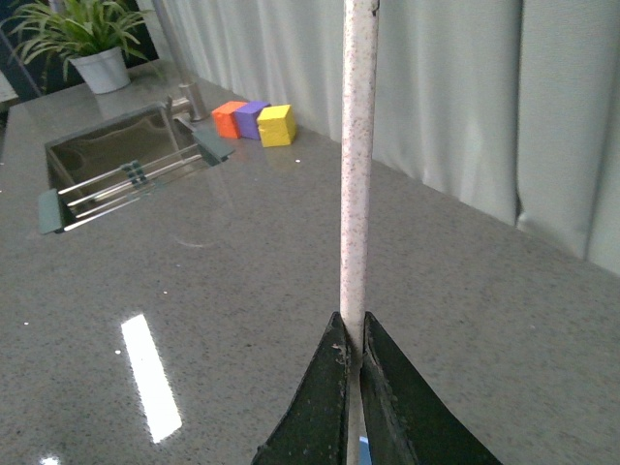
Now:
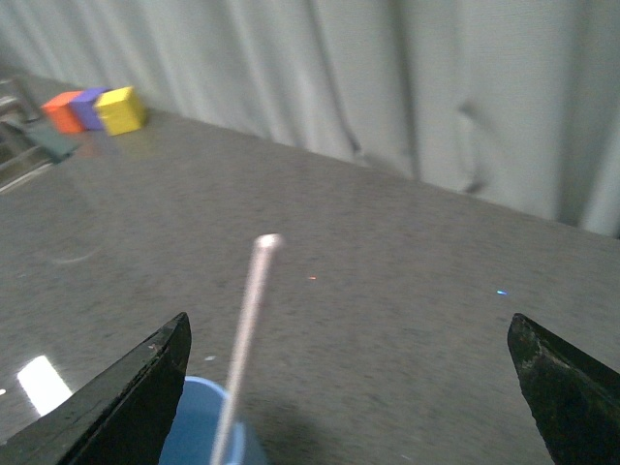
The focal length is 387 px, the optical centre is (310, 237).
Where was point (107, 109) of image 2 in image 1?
[265, 123]
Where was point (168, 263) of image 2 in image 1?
[308, 287]
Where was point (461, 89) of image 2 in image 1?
out of view
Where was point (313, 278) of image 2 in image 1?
[458, 343]
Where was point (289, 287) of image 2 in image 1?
[431, 345]
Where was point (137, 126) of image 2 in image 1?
[287, 142]
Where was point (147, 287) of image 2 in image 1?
[288, 307]
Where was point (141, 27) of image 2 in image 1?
[316, 55]
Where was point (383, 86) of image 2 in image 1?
[576, 158]
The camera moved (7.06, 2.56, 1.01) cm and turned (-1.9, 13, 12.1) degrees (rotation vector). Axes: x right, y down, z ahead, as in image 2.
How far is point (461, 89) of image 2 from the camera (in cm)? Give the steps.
Same point in image 1: out of view, so can't triangulate
Depth ≈ 36.3 cm
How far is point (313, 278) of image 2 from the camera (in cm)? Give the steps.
Same point in image 1: (458, 343)
Lens distortion: small
With the camera's turn undone = (458, 343) rotated by (1.9, -13, -12.1) degrees = (380, 301)
Parallax in x = 380 - 313 = 67 px
Pixels from centre = 380 - 310 = 70 px
Depth = (focal length * move right - pixels from centre * move ahead) / parallax = (387 * 7.06 - 70 * 1.01) / 67 = (2732.22 - 70.7) / 67 = 2661.52 / 67 = 39.7 cm
